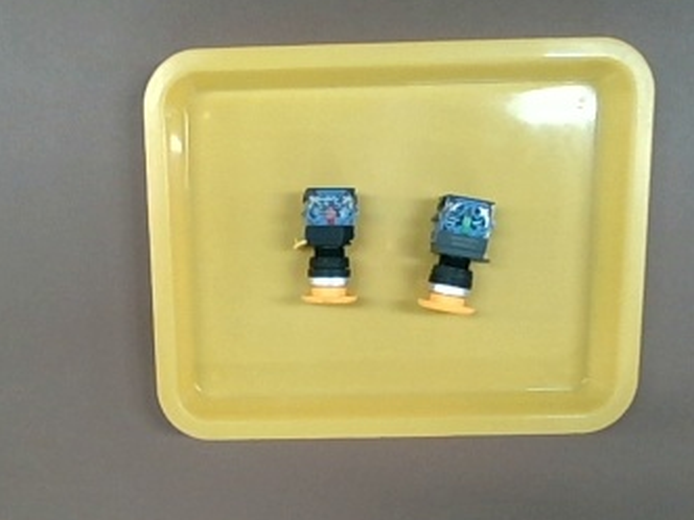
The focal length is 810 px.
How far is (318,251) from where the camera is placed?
1.811ft

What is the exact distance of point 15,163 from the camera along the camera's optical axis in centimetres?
55.2

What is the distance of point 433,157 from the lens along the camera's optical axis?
1.895 ft

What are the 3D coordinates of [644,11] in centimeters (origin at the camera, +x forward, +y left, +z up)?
(58.0, -19.5, 16.3)

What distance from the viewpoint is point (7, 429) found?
0.565 meters

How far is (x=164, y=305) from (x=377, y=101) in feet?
0.662

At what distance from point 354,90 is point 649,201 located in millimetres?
217

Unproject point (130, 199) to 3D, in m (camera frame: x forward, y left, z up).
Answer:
(0.561, 0.152, 0.042)

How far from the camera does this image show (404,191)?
1.895 ft

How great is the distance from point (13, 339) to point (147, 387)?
103mm

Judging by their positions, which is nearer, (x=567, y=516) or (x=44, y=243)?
(x=44, y=243)

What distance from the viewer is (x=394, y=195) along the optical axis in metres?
0.577

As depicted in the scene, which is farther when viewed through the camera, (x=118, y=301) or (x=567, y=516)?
(x=567, y=516)

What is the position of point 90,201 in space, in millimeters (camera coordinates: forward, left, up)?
(559, 180, 41)

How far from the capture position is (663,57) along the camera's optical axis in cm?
58.4

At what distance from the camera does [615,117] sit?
57.4 cm

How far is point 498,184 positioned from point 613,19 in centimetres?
13.0

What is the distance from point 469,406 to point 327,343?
11.0 centimetres

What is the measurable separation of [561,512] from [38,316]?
409mm

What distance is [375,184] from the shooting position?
1.889 ft
